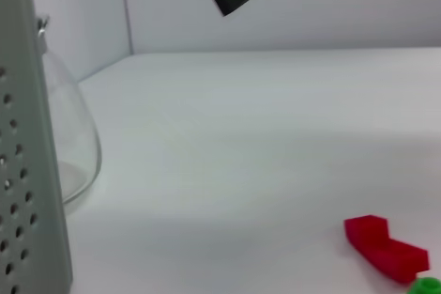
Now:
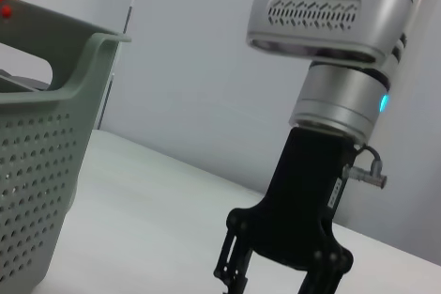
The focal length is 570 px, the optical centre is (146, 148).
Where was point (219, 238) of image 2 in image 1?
[319, 127]
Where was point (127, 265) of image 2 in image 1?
[199, 216]
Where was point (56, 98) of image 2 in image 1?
out of view
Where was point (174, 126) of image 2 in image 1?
[218, 13]
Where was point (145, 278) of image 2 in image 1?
[230, 227]
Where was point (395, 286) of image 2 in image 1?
out of view
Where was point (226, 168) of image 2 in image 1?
[300, 38]
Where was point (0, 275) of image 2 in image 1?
out of view
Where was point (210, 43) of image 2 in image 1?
out of view
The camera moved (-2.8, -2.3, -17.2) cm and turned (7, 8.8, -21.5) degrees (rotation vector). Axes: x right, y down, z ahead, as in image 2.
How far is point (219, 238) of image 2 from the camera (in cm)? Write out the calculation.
Same point in image 1: (319, 127)
Lens distortion: small
With the camera's turn undone = (319, 127) rotated by (-7, -8.8, 21.5) degrees = (213, 242)
Disparity in x = 213 - 219 = -6 px, too small to triangulate
Depth: about 63.4 cm
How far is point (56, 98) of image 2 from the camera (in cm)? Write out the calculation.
Same point in image 1: out of view, so can't triangulate
Depth: about 31.4 cm
